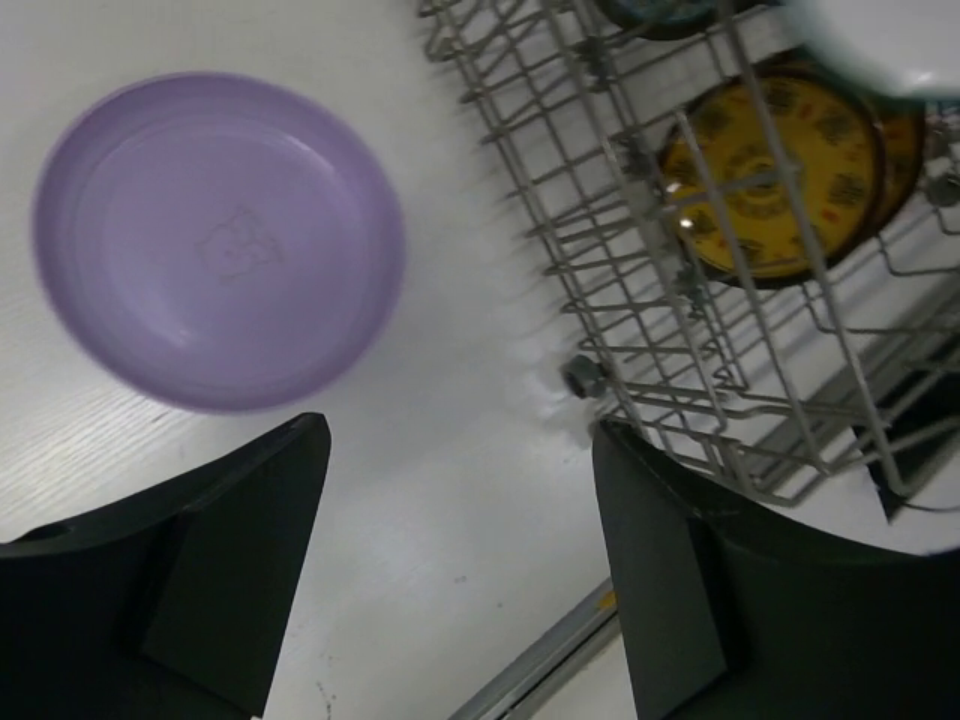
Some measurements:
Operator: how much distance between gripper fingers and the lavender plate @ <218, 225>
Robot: roughly 27.8 cm
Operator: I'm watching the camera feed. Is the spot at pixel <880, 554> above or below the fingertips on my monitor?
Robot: below
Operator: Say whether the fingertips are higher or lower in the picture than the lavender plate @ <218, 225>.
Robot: lower
